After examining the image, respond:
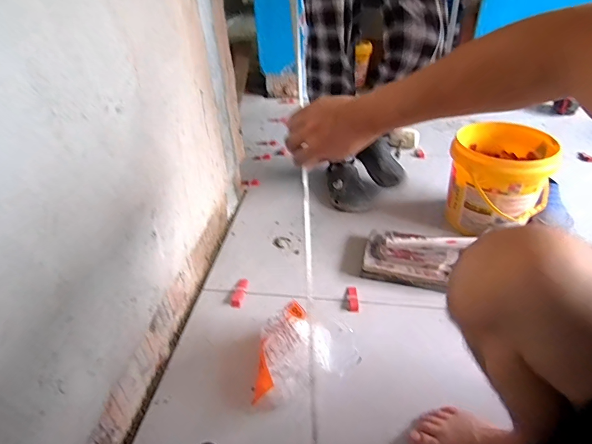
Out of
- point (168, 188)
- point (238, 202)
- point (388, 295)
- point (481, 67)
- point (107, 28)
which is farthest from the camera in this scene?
point (238, 202)

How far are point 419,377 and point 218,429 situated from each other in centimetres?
42.8

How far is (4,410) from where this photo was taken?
0.396 metres

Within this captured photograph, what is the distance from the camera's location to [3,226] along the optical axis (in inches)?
15.05

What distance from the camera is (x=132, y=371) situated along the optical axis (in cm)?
64.9

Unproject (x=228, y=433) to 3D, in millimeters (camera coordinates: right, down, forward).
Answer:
(-111, 351, 627)

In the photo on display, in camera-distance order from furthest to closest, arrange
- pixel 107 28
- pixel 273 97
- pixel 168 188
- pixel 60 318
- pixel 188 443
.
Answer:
pixel 273 97, pixel 168 188, pixel 188 443, pixel 107 28, pixel 60 318

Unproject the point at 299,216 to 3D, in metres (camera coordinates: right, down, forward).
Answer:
(0.010, -0.016, 1.134)

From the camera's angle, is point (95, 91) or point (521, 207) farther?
point (521, 207)

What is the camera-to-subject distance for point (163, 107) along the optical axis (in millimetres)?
688

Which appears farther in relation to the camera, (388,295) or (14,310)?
(388,295)

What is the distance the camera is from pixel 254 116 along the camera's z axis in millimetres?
1785

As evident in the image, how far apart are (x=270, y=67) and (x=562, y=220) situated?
4.846 feet

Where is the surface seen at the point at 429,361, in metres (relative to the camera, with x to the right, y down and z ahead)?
(0.288, 0.300, 0.818)

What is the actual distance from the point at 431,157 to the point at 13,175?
1320mm

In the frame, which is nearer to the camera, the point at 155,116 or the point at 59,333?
the point at 59,333

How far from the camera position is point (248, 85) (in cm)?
218.9

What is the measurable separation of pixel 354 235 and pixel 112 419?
27.71 inches

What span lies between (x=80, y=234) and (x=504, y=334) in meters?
0.501

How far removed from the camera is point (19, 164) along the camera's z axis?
395 millimetres

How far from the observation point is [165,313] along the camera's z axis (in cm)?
77.6

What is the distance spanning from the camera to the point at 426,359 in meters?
0.819

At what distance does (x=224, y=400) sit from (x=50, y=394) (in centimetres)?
30.6
